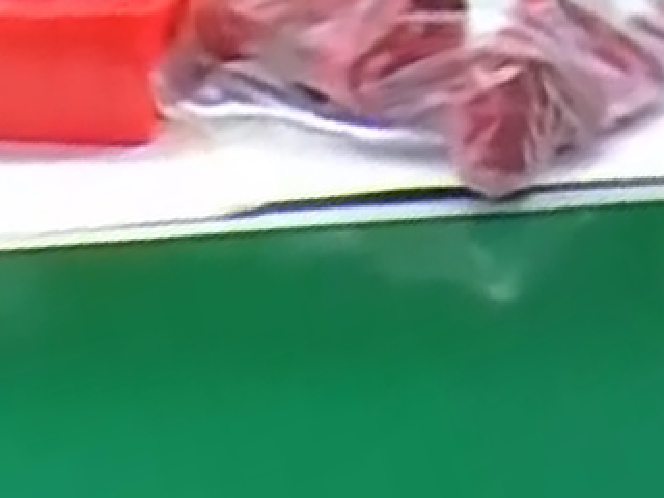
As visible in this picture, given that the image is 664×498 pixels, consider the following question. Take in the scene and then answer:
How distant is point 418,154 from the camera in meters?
0.872

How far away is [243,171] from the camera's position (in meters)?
0.873

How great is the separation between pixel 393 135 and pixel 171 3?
6.59 inches

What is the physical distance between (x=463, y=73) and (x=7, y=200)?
0.814ft

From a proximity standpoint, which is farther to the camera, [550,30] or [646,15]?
[646,15]

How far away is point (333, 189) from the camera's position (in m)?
0.868

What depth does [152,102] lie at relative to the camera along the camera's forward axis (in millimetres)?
908

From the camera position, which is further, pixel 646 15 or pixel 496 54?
pixel 646 15

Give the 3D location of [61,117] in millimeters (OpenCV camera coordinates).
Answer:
(-154, -75, 920)

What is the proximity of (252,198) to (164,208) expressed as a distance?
4.7 cm

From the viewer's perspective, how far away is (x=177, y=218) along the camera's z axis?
84.9 cm

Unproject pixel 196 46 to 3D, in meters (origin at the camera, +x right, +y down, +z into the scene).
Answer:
(-0.081, -0.121, 0.964)

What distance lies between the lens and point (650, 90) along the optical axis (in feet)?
3.046

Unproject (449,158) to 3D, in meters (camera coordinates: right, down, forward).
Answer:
(0.064, -0.049, 0.870)

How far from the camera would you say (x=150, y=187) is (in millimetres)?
862

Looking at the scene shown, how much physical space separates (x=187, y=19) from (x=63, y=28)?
0.091m

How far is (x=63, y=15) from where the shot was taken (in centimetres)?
91.0

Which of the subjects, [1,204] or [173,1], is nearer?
[1,204]

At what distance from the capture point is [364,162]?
87.2 cm

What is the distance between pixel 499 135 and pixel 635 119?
12.5 centimetres

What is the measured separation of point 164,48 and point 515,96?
215mm
